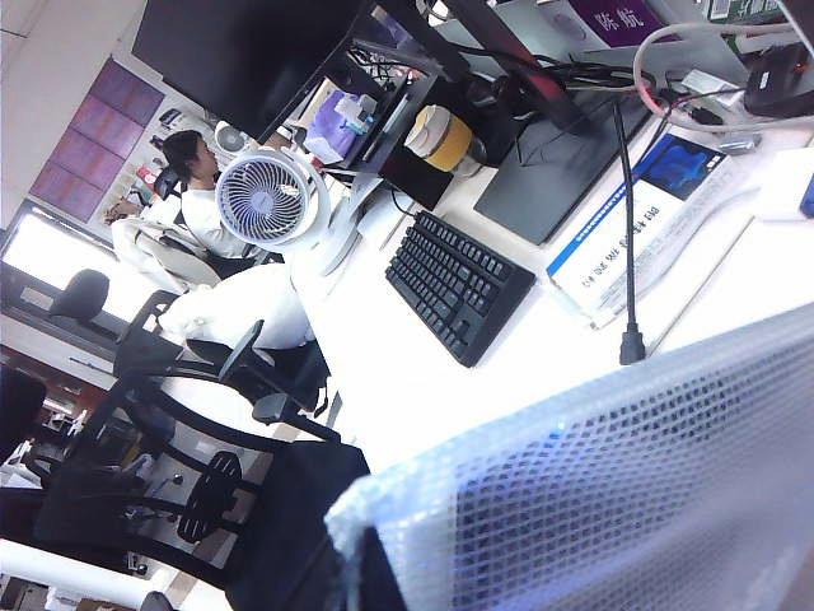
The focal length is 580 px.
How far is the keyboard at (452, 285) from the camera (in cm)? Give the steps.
Actual size ≈ 13.3 cm
Edges: (428, 326), (478, 242)
Apparent size = sqrt((478 - 428)^2 + (326 - 242)^2) = 98 px
Depth = focal length * actual size / apparent size = 580 * 13.3 / 98 = 78.7 cm
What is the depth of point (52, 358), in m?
4.655
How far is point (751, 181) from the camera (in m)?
0.507
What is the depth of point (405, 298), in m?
0.901
